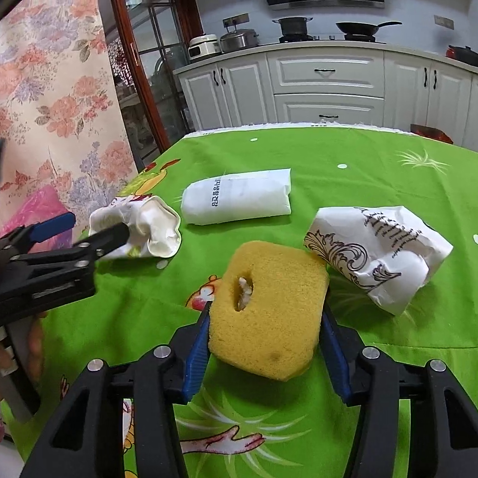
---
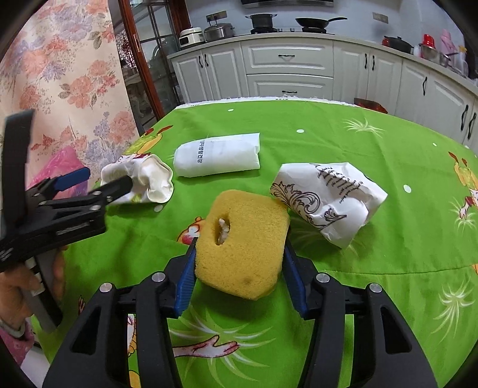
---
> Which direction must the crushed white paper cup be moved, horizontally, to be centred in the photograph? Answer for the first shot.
left
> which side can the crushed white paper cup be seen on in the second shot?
right
